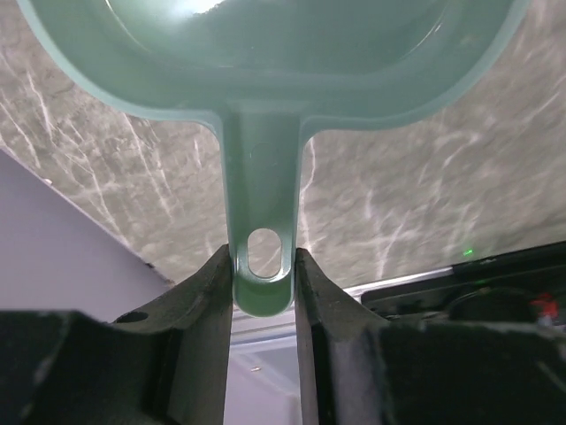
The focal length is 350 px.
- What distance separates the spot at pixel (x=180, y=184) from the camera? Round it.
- ~23 cm
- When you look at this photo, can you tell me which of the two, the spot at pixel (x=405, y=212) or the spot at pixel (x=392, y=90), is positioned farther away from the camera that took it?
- the spot at pixel (x=405, y=212)
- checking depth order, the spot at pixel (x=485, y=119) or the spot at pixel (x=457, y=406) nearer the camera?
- the spot at pixel (x=457, y=406)
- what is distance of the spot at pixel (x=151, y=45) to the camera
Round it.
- ~11 cm
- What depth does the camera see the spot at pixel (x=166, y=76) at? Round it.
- ~11 cm
